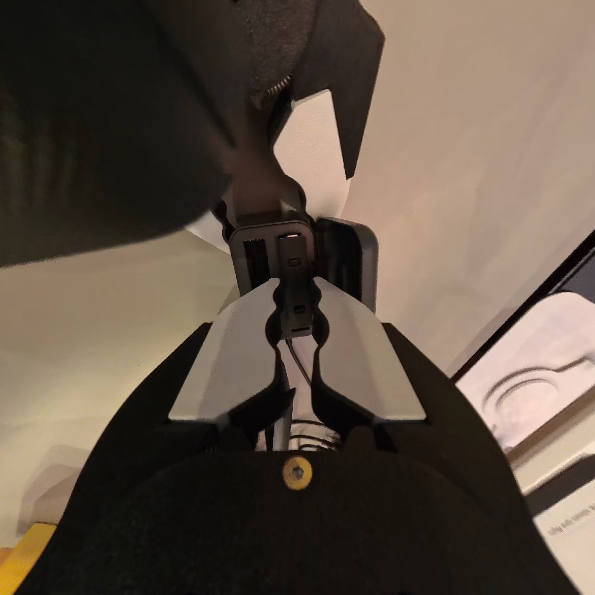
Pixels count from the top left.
For my depth test, please say which of the spot at pixel column 20, row 276 and the charger at pixel column 240, row 254 is the farther object.
(A) the spot at pixel column 20, row 276 (B) the charger at pixel column 240, row 254
(A)

Which object, the spot at pixel column 427, row 125 or the spot at pixel column 73, row 395, has more distance to the camera?
(A) the spot at pixel column 73, row 395 (B) the spot at pixel column 427, row 125
(A)

Give me the range from the camera to the spot at pixel column 359, row 210.
(A) 0.181 m (B) 0.126 m
(A)

Which one is closer up, the spot at pixel column 100, row 263 or the spot at pixel column 488, row 91?
(A) the spot at pixel column 100, row 263 (B) the spot at pixel column 488, row 91
(B)

What's the distance to the spot at pixel column 424, row 23 from the camera position?
(A) 0.070 m (B) 0.139 m (C) 0.018 m (D) 0.035 m
(B)

